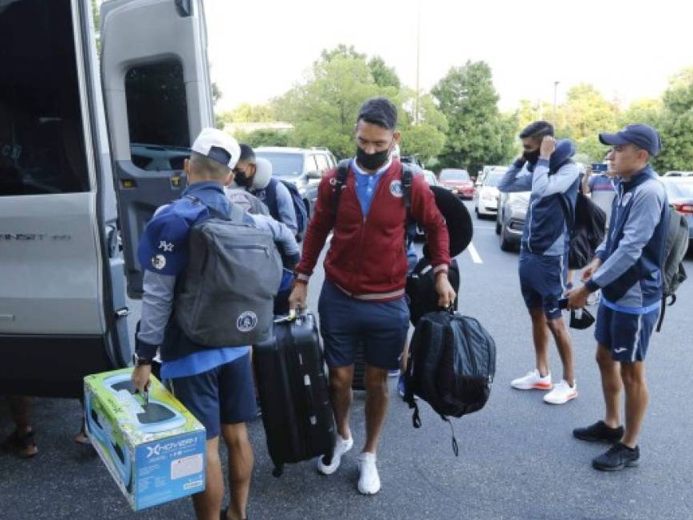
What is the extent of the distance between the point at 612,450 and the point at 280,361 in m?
1.96

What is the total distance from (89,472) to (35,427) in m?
0.74

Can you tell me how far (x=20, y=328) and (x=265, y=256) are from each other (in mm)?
1408

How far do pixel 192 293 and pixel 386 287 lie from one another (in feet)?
3.61

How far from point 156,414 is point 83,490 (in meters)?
1.16

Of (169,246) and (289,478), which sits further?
(289,478)

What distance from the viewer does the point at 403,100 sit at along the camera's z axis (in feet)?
98.4

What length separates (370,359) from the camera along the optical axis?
10.0 feet

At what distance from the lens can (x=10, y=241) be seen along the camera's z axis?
2.77 meters

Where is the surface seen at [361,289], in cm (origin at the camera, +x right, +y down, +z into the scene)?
(7, 14, 296)

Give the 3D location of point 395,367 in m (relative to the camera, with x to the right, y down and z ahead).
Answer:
(0.24, 0.54, 3.02)

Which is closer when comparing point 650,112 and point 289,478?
point 289,478

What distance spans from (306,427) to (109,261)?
1.24 meters

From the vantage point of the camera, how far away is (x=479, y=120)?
4697 centimetres

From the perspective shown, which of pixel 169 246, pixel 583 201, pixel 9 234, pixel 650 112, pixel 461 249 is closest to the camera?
pixel 169 246

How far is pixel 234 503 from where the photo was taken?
2634 mm

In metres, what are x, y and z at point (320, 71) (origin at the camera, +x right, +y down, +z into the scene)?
(-1.12, -8.32, 26.63)

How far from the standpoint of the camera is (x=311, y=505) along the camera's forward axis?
116 inches

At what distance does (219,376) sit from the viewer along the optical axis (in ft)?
8.08

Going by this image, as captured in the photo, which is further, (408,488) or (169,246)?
(408,488)

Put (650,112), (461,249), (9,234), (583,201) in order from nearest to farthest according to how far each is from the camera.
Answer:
(9,234)
(461,249)
(583,201)
(650,112)

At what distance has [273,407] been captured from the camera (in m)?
2.91

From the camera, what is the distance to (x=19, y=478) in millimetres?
3153
